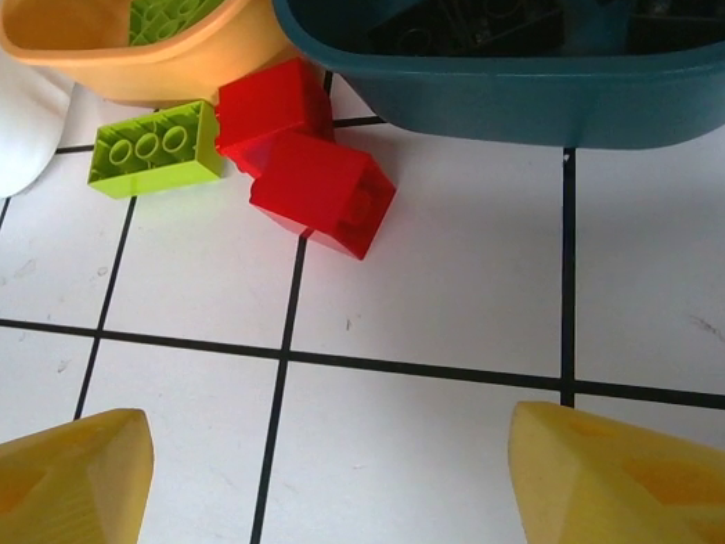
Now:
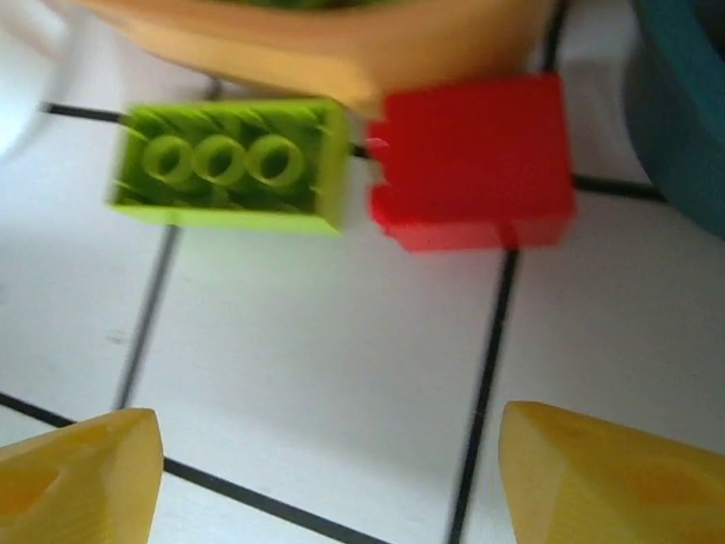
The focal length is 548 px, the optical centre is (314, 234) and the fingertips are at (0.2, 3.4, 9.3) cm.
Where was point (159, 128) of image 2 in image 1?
[116, 138]
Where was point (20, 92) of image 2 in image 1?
[41, 137]
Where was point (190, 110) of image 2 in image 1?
[131, 123]
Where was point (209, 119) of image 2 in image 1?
[141, 127]
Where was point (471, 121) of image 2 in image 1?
[257, 91]
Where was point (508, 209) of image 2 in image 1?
[274, 128]
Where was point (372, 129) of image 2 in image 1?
[216, 109]
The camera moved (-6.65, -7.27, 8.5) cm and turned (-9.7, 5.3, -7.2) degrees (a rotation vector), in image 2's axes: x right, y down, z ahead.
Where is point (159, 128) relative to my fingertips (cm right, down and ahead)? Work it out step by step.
In image 1: (116, 138)
Lens distortion: small
Without the rotation = (116, 138) rotated by (9.7, -5.3, 7.2) degrees = (66, 2)
Parallax in y = 2 − 128 = -126 px
Pixels from centre = 2 − 234 = -232 px
Depth = (focal length × move down − pixels from centre × move ahead) ÷ parallax = (548 × (-7.27) − (-232) × 8.5) ÷ (-126) = (-3983.96 − (-1972)) ÷ (-126) = -2011.96 ÷ (-126) = 16.0 cm
Right of the camera = (x − centre x) × depth ÷ focal length = (159 − 314) × 16.0 ÷ 548 = -4.5 cm
Down from the camera = (y − centre y) × depth ÷ focal length = (128 − 234) × 16.0 ÷ 548 = -3.1 cm
From the fingertips = (right, down, depth) − fingertips = (-4.5, -3.1, 16.0) − (0.2, 3.4, 9.3) = (-4.7, -6.5, 6.7) cm
If I closed now, would that point be between the fingertips? no
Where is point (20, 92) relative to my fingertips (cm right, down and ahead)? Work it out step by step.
In image 1: (41, 137)
Lens distortion: small
Without the rotation = (41, 137) rotated by (9.7, -5.3, 7.2) degrees = (-20, -12)
Parallax in y = -12 − 92 = -104 px
Pixels from centre = -12 − 234 = -246 px
Depth = (focal length × move down − pixels from centre × move ahead) ÷ parallax = (548 × (-7.27) − (-246) × 8.5) ÷ (-104) = (-3983.96 − (-2091)) ÷ (-104) = -1892.96 ÷ (-104) = 18.2 cm
Right of the camera ≈ -9.9 cm
Down from the camera ≈ -4.8 cm
From the fingertips = (right, down, depth) − fingertips = (-9.9, -4.8, 18.2) − (0.2, 3.4, 9.3) = (-10.1, -8.2, 8.9) cm
If I closed now, would that point be between the fingertips? no
